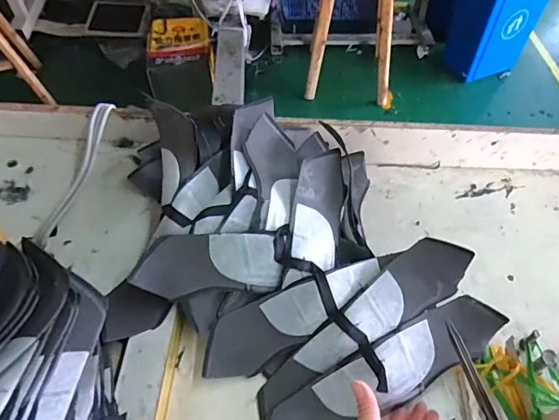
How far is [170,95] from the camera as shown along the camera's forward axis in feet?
5.568

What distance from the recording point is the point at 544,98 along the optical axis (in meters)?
1.769

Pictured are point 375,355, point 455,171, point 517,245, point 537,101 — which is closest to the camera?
point 375,355

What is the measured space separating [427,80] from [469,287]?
1.461 metres

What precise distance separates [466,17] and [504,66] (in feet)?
0.908

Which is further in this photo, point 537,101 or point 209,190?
point 537,101

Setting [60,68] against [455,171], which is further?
[60,68]

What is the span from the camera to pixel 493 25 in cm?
165.3

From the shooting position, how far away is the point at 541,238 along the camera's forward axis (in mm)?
637

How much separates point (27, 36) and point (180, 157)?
1.752 m

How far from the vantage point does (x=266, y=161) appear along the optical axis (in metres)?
0.589

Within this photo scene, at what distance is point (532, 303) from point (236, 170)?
1.444 ft

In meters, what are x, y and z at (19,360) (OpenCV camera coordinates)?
(-0.205, 0.119, 0.377)

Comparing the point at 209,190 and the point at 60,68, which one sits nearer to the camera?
the point at 209,190

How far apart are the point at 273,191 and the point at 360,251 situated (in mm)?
135

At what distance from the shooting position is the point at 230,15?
1794 millimetres

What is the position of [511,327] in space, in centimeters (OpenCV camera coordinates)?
(31.2, 15.8, 56.5)

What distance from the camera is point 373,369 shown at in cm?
47.5

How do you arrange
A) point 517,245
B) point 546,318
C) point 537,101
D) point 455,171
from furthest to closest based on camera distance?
point 537,101 → point 455,171 → point 517,245 → point 546,318

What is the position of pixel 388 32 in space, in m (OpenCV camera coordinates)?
(0.404, -0.658, 1.599)

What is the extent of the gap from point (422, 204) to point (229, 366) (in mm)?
380

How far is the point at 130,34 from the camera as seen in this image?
6.552 ft

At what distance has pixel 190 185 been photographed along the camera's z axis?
1.909 feet
